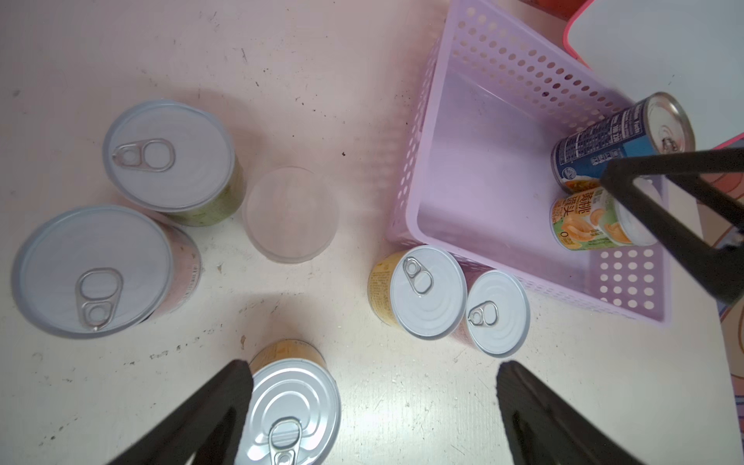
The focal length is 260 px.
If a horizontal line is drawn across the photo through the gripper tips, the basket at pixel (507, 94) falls above it.
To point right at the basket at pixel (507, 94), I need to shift 18.7 cm right and 8.1 cm up.
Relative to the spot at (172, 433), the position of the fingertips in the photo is higher.
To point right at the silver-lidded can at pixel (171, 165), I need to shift 13.5 cm left and 4.4 cm up.
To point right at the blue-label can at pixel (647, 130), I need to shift 30.0 cm right and 5.0 cm up.
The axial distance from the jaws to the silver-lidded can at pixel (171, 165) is 11.2 cm.
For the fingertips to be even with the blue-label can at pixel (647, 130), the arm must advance 23.6 cm.
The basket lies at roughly 36.0 cm from the camera.
